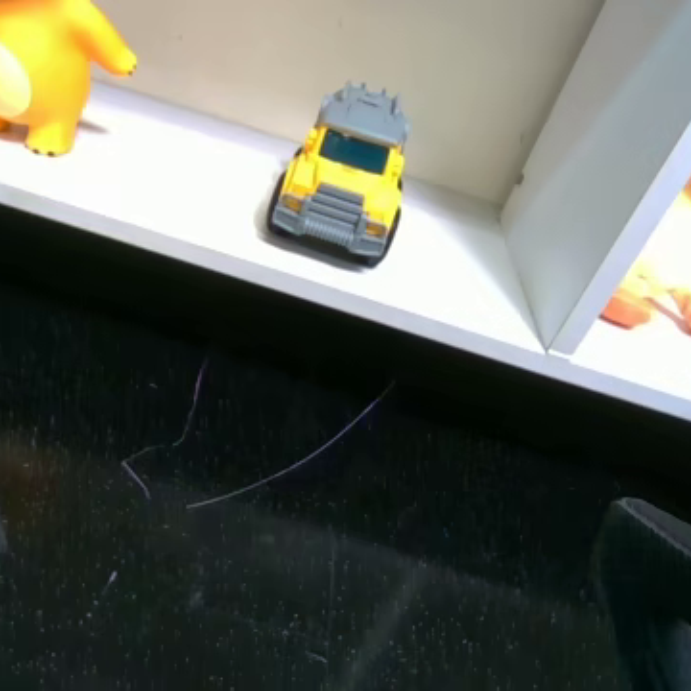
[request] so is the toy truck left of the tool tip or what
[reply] no
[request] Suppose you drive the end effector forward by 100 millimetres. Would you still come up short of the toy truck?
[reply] yes
